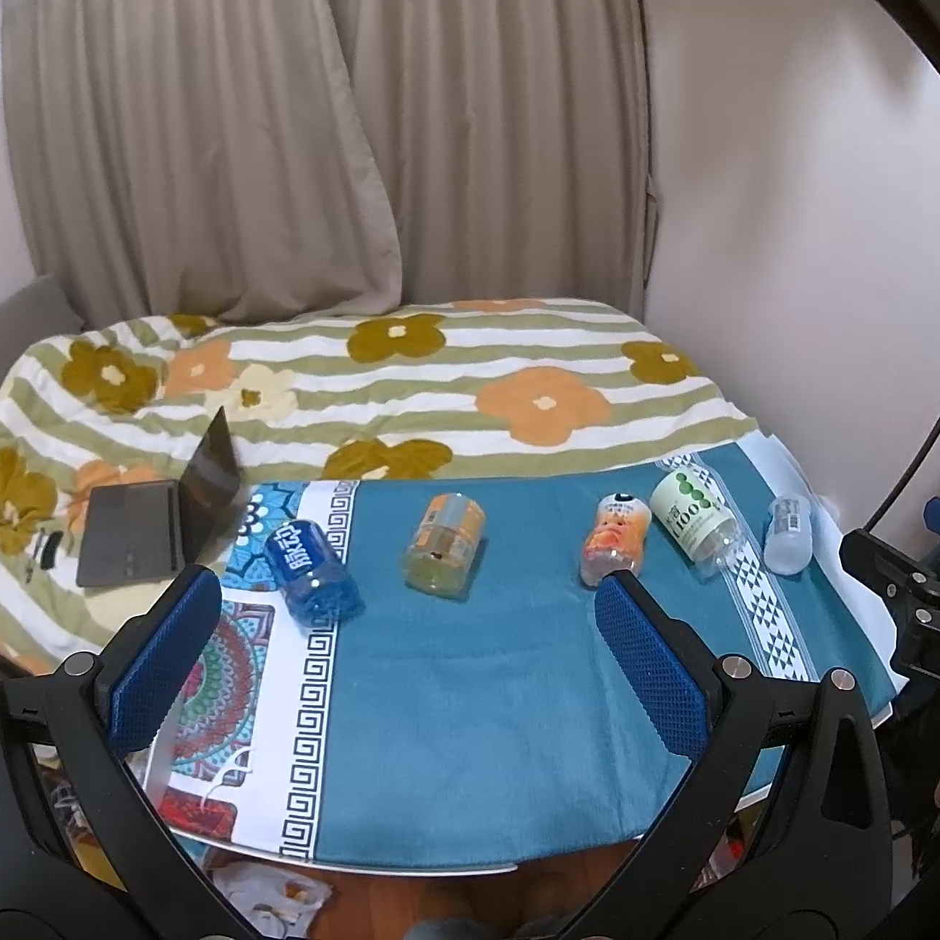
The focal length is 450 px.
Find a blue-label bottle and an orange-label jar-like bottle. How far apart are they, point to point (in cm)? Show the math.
Blue-label bottle: at (312, 570), depth ≈ 35.3 cm
Orange-label jar-like bottle: at (445, 543), depth ≈ 37.3 cm
Difference in the image plane ≈ 11.3 cm
Depth difference = 37.3 - 35.3 = 2.0 cm
Straight-line distance = sqrt(difference in the image plane^2 + depth difference^2) = sqrt(11.3^2 + 2.0^2) = 11.5 cm
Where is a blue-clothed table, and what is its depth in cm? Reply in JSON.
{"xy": [486, 723], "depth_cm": 29.4}
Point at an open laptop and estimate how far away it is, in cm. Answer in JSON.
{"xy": [160, 521], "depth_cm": 74.5}
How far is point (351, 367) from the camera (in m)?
1.094
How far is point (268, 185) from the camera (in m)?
1.155
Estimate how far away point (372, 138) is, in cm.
108.8
